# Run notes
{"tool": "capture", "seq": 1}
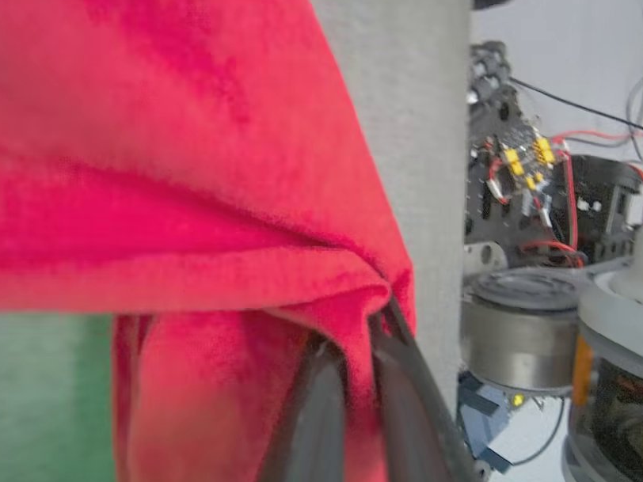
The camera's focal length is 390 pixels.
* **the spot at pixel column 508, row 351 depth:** 29.1 cm
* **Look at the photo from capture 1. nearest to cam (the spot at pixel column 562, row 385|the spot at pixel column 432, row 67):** the spot at pixel column 432, row 67
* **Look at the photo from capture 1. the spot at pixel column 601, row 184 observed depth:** 50.2 cm
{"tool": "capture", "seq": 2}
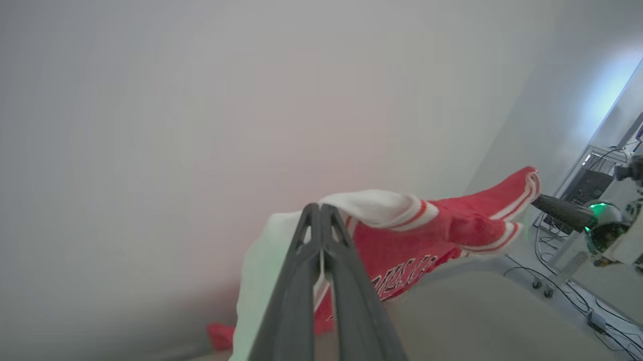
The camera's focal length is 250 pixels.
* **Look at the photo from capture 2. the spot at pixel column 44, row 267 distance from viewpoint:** 27.0 cm
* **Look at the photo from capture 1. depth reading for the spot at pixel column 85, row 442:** 11.6 cm
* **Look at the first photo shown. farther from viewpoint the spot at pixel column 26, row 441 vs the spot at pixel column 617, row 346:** the spot at pixel column 617, row 346
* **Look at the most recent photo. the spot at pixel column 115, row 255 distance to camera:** 30.0 cm
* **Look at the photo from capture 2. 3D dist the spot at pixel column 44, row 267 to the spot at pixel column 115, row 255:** 7.2 cm
